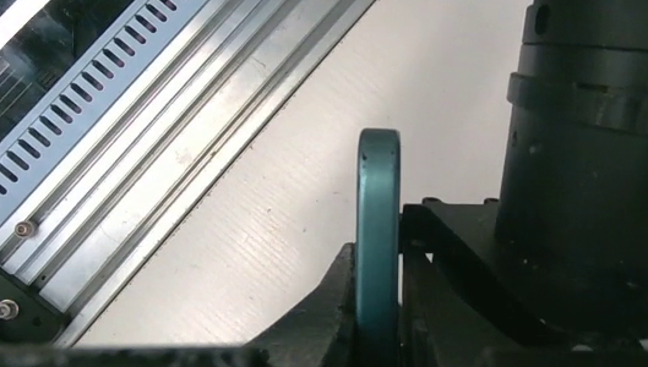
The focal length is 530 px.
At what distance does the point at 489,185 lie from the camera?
15.27 inches

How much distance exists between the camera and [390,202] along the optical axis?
9.4 cm

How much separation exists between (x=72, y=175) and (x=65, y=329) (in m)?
0.107

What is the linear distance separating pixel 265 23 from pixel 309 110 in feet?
0.238

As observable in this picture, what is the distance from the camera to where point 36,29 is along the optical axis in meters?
0.401

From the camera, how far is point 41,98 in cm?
39.8

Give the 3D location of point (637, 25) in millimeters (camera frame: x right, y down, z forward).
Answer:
(56, -28, 88)

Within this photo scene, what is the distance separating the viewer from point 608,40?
0.091m

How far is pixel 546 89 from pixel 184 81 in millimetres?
334

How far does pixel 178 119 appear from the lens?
0.396 metres

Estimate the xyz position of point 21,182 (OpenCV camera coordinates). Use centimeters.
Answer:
(-20.7, 0.0, 39.4)

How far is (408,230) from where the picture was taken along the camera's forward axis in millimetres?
152

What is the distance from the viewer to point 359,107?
0.393 m

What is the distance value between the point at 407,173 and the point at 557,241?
0.946 feet

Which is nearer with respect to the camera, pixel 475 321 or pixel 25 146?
pixel 475 321

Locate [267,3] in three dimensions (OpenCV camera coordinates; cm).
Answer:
(-4.0, -13.3, 40.1)

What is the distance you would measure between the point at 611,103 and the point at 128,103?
36.3 centimetres

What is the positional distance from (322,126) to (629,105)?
31.0 centimetres

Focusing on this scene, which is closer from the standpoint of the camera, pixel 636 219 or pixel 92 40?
pixel 636 219

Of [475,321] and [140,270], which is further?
[140,270]

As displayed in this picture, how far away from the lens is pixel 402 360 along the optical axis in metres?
0.098
